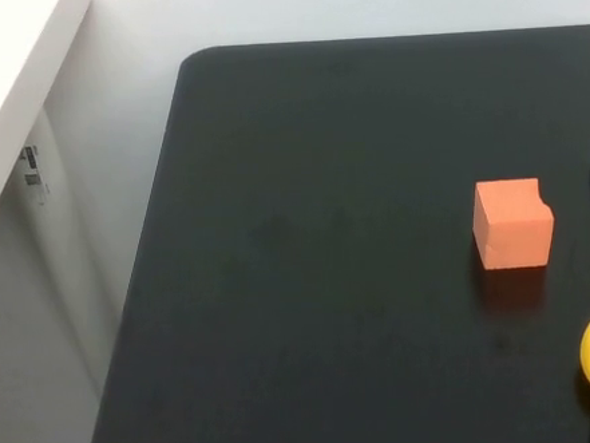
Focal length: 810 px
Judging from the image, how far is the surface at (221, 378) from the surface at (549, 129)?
12.3 inches.

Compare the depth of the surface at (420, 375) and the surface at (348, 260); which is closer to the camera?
The surface at (420, 375).

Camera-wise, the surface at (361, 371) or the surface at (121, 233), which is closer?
The surface at (361, 371).

